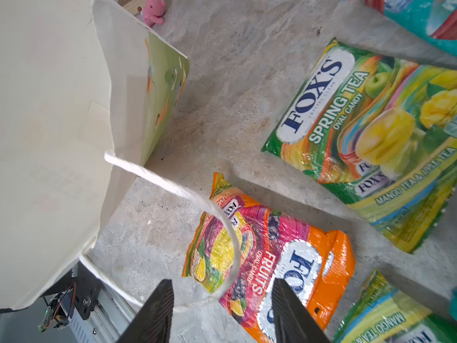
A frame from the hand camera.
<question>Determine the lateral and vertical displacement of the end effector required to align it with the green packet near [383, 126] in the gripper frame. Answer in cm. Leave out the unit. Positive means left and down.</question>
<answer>(-14.3, -4.1)</answer>
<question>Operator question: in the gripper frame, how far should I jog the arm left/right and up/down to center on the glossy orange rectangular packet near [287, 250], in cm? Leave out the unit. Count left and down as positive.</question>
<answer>(-6.7, 6.6)</answer>
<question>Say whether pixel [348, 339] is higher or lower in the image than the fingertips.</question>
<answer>lower</answer>
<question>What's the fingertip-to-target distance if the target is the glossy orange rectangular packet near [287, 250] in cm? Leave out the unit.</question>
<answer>12.7</answer>
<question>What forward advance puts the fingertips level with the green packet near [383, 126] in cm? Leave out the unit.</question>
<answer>11.3</answer>
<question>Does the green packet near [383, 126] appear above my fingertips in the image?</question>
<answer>yes</answer>
